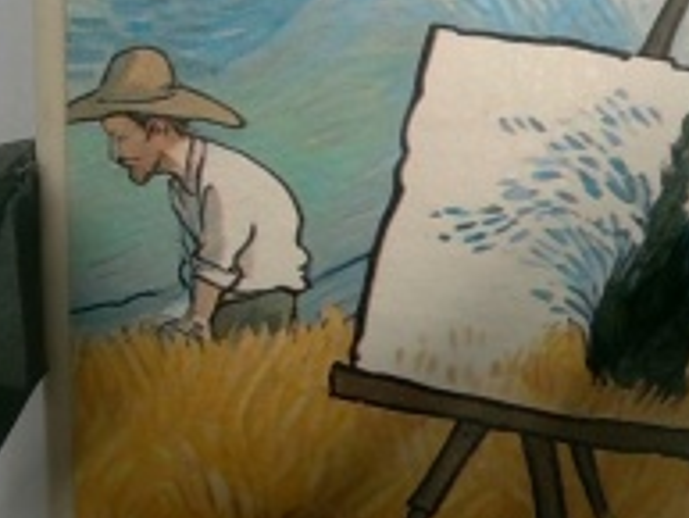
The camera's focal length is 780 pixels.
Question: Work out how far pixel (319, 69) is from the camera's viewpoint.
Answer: 7.7 centimetres or so.

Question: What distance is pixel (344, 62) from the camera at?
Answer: That's 7.7 centimetres.

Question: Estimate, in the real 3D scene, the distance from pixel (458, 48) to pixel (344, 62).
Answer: I'd say 1.2 centimetres.

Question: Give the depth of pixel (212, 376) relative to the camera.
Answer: Its depth is about 8.1 centimetres.

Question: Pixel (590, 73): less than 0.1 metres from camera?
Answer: yes

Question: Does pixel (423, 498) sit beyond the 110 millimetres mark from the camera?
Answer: no

